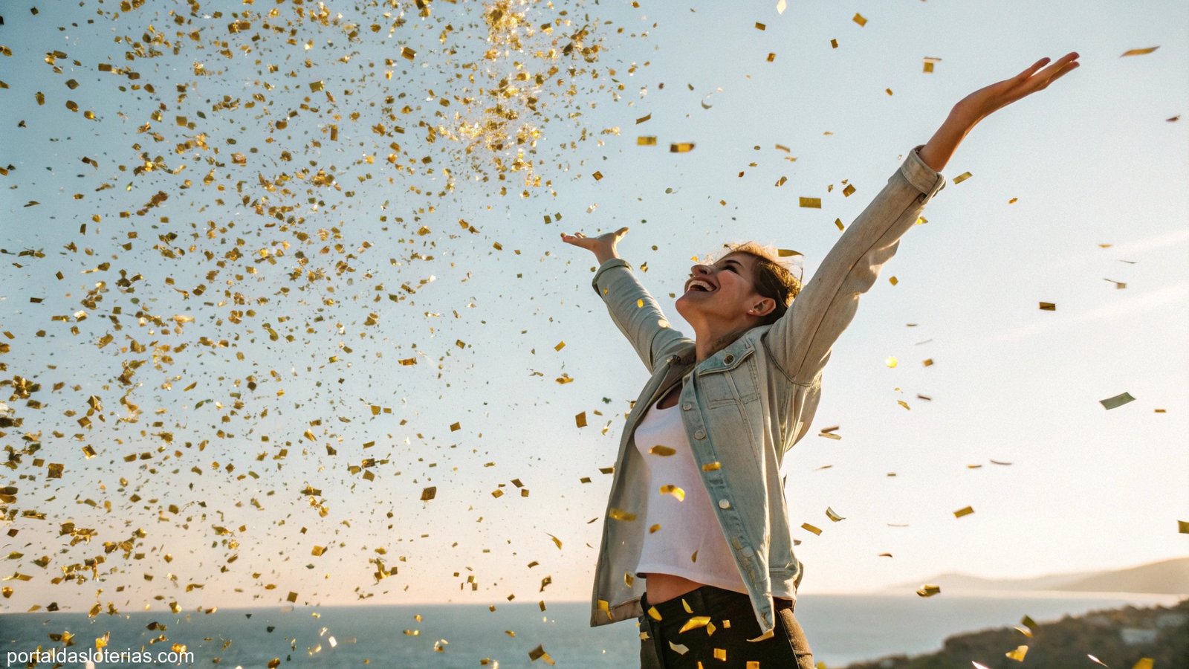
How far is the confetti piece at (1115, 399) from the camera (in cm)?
322.1
